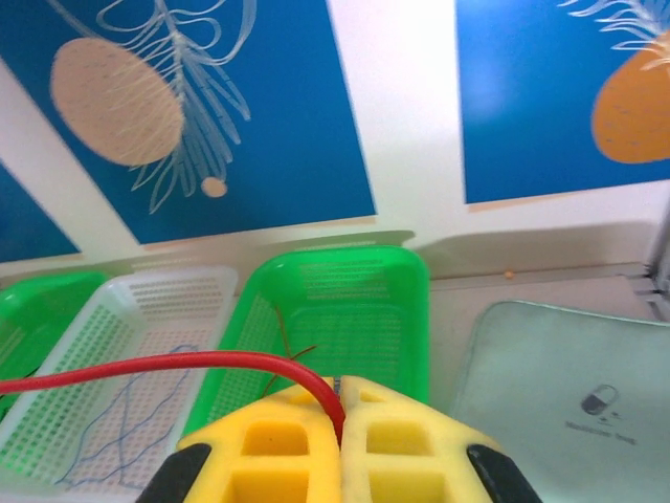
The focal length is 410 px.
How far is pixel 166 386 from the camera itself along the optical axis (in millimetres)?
622

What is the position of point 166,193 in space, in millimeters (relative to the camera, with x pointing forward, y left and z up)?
(622, 252, 88)

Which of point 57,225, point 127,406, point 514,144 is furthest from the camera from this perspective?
point 57,225

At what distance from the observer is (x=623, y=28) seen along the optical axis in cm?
40.5

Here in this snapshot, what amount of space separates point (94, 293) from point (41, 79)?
0.327 m

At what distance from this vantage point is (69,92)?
20.68 inches

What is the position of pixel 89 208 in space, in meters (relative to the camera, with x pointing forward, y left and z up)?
(0.662, 0.395, 0.071)

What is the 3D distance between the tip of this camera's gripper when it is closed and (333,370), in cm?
50.0

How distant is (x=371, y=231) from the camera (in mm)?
627

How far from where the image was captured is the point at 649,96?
44.5 centimetres

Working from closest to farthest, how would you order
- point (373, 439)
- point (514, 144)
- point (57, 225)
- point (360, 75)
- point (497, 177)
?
point (373, 439), point (360, 75), point (514, 144), point (497, 177), point (57, 225)

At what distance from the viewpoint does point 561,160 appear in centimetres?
50.9

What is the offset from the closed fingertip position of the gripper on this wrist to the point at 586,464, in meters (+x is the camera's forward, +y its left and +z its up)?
(0.252, -0.214, -0.147)

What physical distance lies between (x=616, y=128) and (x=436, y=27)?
0.244 metres

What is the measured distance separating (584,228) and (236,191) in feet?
1.645

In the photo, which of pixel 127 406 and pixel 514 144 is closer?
pixel 514 144

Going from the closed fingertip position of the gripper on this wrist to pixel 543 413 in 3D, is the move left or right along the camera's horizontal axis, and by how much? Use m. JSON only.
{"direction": "right", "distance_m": 0.198}

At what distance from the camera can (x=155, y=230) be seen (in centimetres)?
68.0

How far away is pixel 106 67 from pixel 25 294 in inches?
20.18

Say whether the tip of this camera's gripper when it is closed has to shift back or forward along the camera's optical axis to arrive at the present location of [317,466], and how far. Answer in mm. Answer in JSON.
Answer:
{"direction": "back", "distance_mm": 35}

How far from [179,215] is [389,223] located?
33.1 centimetres

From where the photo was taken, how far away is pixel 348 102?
0.491 m

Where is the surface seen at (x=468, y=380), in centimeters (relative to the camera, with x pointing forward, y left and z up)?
(42.5, -14.1, -13.4)

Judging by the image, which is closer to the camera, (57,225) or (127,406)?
(127,406)

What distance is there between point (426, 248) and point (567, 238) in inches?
7.91

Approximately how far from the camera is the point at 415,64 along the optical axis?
0.453m

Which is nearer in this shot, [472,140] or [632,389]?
[632,389]
